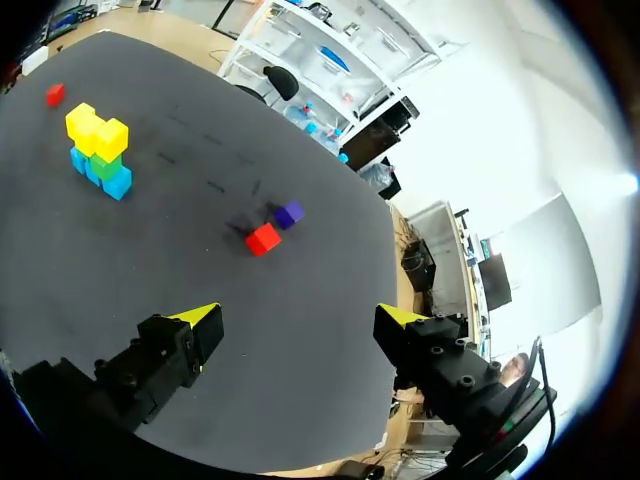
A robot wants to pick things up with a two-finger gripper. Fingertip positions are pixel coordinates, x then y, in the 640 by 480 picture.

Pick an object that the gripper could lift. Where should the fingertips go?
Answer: [[248, 227], [270, 258]]

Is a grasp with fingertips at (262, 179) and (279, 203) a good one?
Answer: No

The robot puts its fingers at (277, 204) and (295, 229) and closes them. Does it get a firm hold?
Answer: Yes

